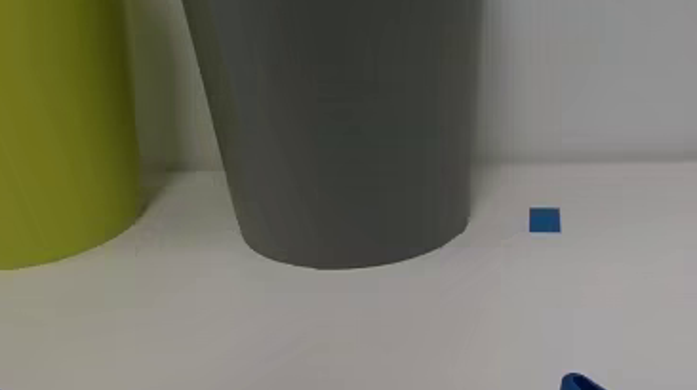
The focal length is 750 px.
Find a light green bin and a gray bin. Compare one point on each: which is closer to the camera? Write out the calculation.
Light green bin: at (0, 75), depth ≈ 44.9 cm
Gray bin: at (336, 40), depth ≈ 38.4 cm
Compare the depths: 38.4 < 44.9
Closer: gray bin
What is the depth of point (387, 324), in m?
0.382
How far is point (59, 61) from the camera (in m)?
0.464
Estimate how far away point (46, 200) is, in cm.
48.7
